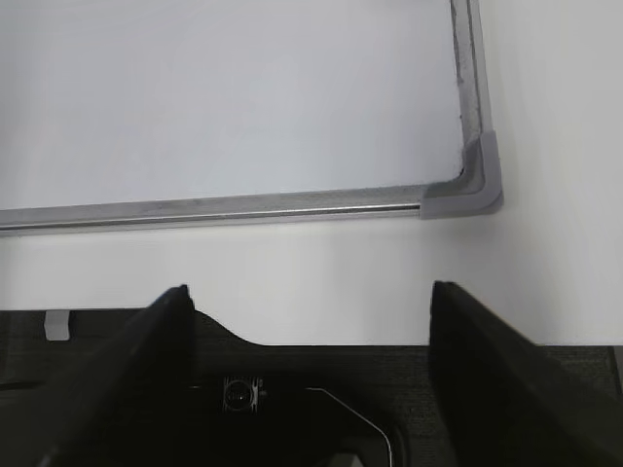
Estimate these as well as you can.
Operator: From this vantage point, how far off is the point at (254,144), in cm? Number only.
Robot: 32.7
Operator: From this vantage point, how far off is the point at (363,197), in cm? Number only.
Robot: 29.9
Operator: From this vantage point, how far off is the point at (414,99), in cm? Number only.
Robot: 31.2
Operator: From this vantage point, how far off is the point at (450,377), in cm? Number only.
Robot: 10.3
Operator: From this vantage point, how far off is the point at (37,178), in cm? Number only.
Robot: 35.6
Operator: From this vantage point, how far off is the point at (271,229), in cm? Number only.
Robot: 31.5
